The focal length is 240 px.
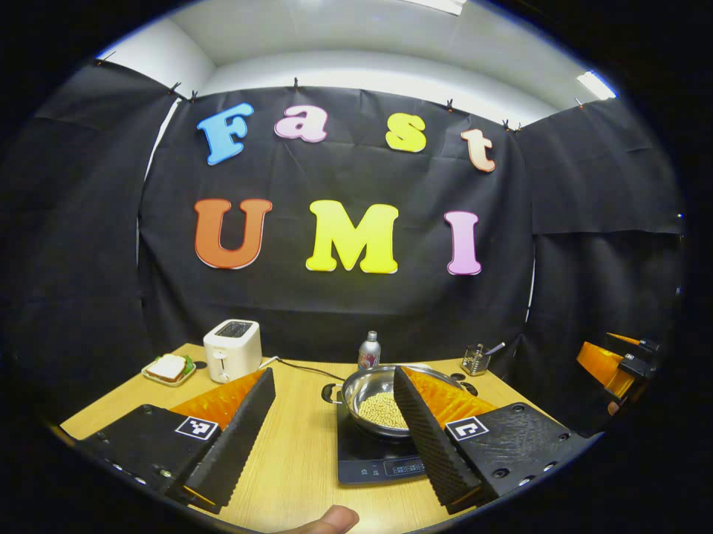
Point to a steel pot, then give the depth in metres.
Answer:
(363, 386), 0.447 metres

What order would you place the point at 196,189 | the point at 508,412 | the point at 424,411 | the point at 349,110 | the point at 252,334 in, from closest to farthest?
1. the point at 508,412
2. the point at 424,411
3. the point at 252,334
4. the point at 196,189
5. the point at 349,110

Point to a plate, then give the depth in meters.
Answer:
(185, 376), 0.461 meters

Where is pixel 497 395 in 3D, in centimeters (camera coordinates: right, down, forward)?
(41.6, 41.6, 50.2)

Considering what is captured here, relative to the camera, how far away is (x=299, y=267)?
83.9 centimetres

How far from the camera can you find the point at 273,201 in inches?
31.85

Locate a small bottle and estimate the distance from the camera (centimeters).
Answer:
(370, 350), 60.0 centimeters

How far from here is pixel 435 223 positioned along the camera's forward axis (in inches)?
35.94

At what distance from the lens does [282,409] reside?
0.452 m

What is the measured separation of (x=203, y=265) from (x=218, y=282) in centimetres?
9.8

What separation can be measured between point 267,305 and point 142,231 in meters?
0.663

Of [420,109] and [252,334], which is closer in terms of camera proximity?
[252,334]

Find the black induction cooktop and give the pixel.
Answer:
(379, 463)

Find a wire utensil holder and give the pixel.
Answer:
(476, 358)

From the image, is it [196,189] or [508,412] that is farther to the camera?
[196,189]

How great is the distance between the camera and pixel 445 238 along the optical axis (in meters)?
0.917

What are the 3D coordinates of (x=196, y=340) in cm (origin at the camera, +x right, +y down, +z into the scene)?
(-64.3, 34.0, 76.0)

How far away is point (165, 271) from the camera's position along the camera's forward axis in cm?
72.1

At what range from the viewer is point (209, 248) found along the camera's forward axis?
0.767 m

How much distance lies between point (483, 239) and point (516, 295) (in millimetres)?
332

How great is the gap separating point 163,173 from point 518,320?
5.729ft

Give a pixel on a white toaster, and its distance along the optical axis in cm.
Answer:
(232, 348), 49.8 cm

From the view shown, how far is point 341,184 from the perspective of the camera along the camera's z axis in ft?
2.801
